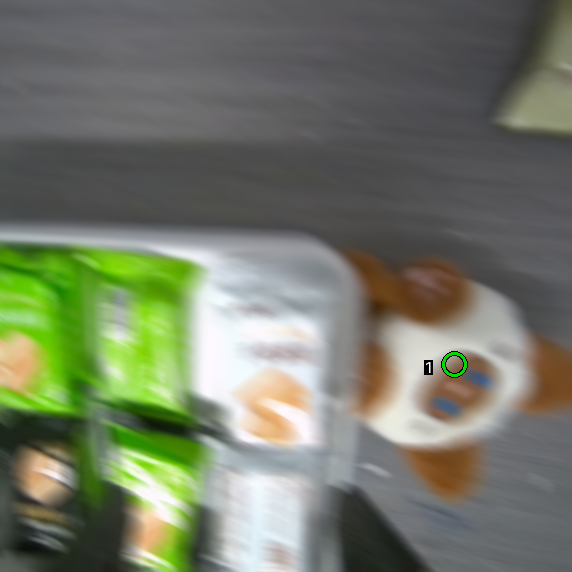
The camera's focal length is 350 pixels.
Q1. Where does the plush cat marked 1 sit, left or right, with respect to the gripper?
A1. Right.

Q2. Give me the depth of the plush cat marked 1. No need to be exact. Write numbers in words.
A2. One hundred thirty-eight millimetres.

